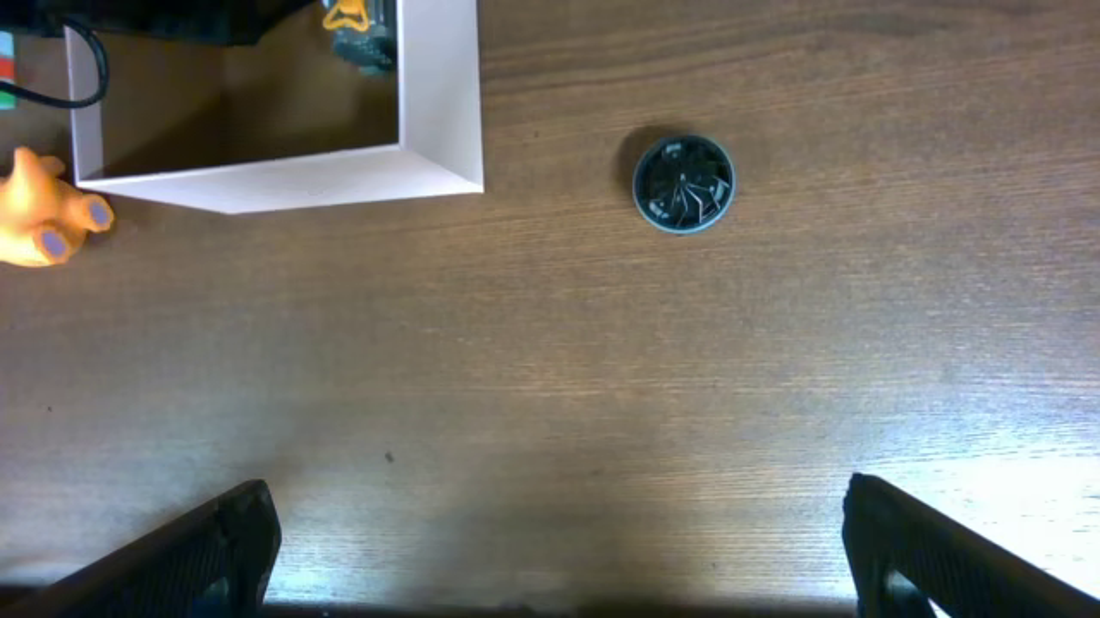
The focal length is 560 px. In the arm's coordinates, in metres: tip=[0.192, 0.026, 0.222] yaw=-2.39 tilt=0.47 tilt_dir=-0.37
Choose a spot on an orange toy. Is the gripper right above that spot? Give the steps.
Orange toy: at (52, 213)
Spot straight below the gripper: (634, 364)
Error right in the image ~ -0.380 m
Error up in the image ~ 0.095 m
Image right, in the arm's axes = (cos(yaw), sin(yaw)) = (cos(-2.39), sin(-2.39)) = (-0.731, -0.683)
Image up, in the arm's axes = (-sin(yaw), cos(yaw)) = (0.683, -0.731)
Move = error right * image right + error up * image up = -0.380 * (-0.731, -0.683) + 0.095 * (0.683, -0.731) = (0.343, 0.190) m
New position = tip + move = (0.192, 0.026) + (0.343, 0.190) = (0.535, 0.216) m
Distance to move = sqrt(0.343**2 + 0.190**2) = 0.392 m
Lined up (within 0.02 m)? 0.392 >= 0.02, so no
